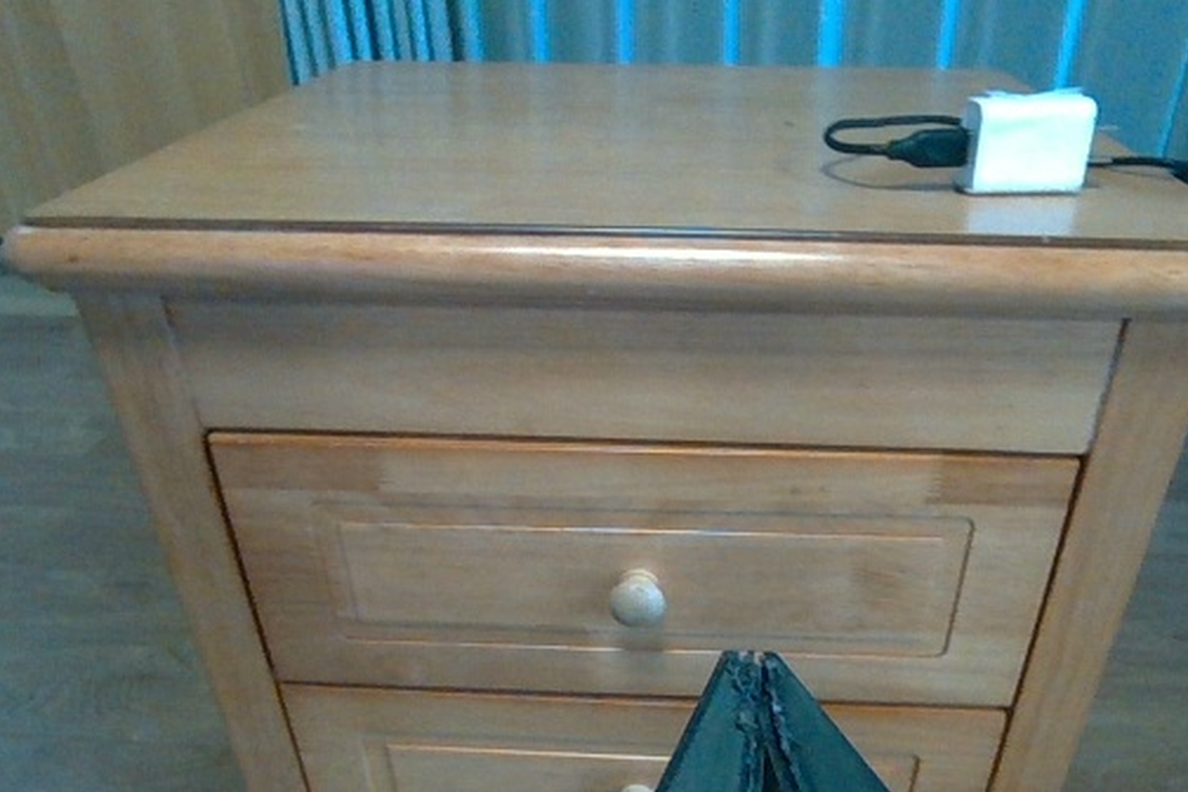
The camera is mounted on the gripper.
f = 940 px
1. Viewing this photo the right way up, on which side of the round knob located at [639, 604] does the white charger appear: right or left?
Right
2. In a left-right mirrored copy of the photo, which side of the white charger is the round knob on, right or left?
Right
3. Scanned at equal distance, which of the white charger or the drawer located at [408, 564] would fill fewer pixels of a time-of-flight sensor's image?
The white charger
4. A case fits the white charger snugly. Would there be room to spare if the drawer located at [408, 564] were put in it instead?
No
